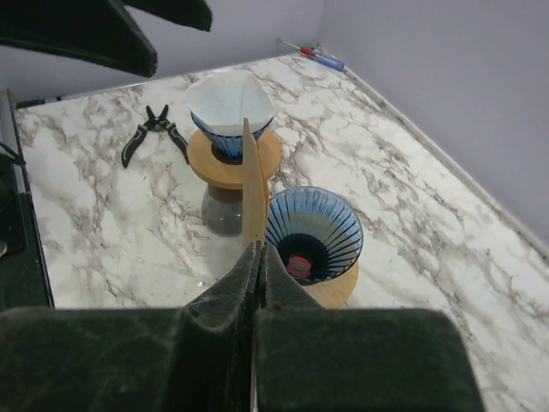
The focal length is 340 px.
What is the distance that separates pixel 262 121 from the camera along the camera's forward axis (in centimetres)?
36.2

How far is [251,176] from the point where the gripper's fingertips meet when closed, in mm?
52

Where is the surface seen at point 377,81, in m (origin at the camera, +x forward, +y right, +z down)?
(0.813, 0.244, -0.309)

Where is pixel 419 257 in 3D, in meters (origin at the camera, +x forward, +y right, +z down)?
(0.539, 0.228, 0.079)

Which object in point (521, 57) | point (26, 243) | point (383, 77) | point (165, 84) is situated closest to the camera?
point (26, 243)

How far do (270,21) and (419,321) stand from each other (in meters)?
0.93

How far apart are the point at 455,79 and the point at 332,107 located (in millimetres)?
246

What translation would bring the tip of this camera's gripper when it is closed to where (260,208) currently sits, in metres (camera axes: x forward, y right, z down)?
(0.011, -0.002, -0.020)

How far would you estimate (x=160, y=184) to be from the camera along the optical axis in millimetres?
566

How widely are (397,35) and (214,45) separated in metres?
0.42

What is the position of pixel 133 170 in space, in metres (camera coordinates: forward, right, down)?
(0.579, -0.248, -0.066)

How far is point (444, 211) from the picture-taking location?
1.985 feet

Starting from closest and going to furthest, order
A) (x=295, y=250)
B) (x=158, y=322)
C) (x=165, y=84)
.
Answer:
(x=158, y=322)
(x=295, y=250)
(x=165, y=84)

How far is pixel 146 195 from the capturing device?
1.807ft

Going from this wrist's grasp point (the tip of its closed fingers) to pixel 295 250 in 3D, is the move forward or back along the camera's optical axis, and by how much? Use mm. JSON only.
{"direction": "forward", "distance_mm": 213}

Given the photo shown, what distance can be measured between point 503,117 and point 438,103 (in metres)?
0.14

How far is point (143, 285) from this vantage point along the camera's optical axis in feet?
1.51

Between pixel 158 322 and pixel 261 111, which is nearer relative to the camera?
pixel 158 322

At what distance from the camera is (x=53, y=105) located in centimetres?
65.4

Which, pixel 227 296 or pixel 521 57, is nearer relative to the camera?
pixel 227 296

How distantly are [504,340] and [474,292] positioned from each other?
7.4 cm

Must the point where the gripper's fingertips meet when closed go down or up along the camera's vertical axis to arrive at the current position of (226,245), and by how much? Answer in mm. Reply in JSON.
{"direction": "down", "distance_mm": 36}

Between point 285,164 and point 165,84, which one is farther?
point 165,84

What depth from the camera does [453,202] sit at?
2.037ft

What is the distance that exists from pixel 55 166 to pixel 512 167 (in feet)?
2.63

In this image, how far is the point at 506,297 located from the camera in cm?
51.4

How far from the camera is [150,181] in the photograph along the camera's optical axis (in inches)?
22.36
